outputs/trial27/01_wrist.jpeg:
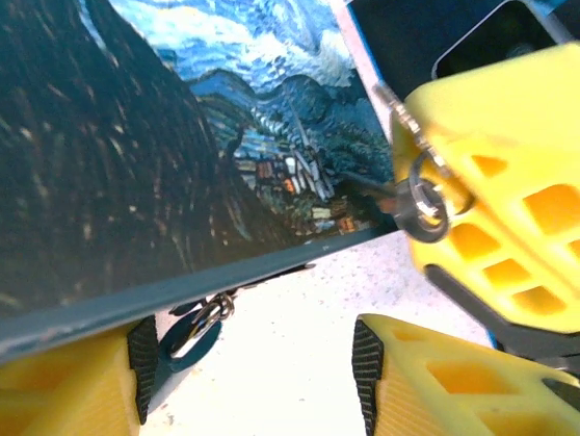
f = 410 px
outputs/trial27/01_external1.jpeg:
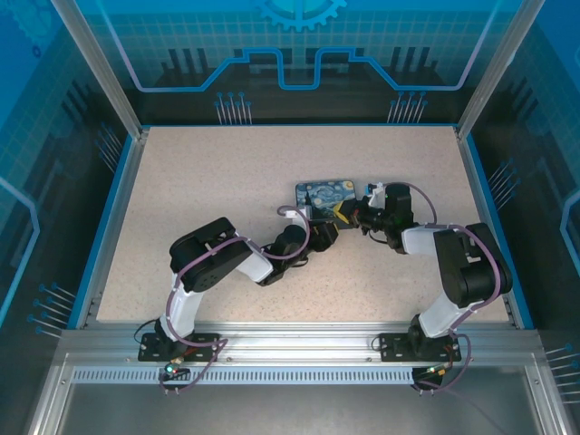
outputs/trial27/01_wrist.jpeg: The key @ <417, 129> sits 6 cm from the gripper's fingertips.
